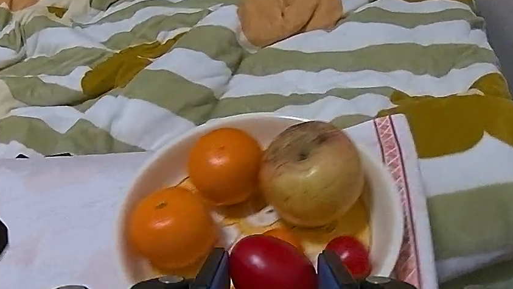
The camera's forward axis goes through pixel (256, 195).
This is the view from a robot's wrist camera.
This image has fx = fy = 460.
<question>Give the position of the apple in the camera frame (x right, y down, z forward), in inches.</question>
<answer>(1.1, 0.5, 11.1)</answer>
